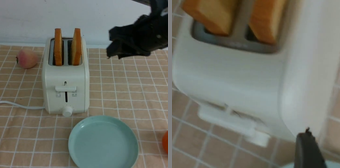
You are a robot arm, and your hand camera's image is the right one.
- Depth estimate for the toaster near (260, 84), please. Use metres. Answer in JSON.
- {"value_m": 0.236}
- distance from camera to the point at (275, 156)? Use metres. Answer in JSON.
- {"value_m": 0.382}
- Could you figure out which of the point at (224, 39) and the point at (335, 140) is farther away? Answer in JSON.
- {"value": "point at (335, 140)"}
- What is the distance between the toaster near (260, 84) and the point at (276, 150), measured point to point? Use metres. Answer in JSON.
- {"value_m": 0.172}
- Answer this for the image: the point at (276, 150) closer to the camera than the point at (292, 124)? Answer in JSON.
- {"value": false}
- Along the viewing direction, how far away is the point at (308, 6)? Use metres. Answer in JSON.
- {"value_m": 0.246}
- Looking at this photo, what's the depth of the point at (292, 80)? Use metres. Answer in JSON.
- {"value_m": 0.232}
